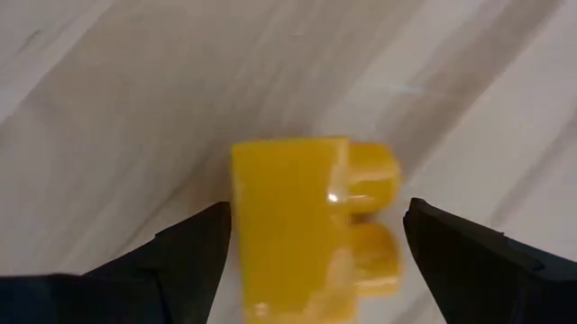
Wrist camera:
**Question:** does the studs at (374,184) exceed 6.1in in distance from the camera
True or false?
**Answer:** false

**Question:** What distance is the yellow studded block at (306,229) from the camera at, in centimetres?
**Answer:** The depth is 9.3cm.

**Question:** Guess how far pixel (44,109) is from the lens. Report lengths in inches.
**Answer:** Its depth is about 4.5in.

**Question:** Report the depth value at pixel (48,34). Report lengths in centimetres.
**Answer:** Its depth is about 11.4cm.

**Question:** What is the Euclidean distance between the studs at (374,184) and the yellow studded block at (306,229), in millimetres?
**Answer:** ~29mm

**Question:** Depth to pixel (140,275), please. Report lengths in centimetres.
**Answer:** Its depth is about 5.6cm.

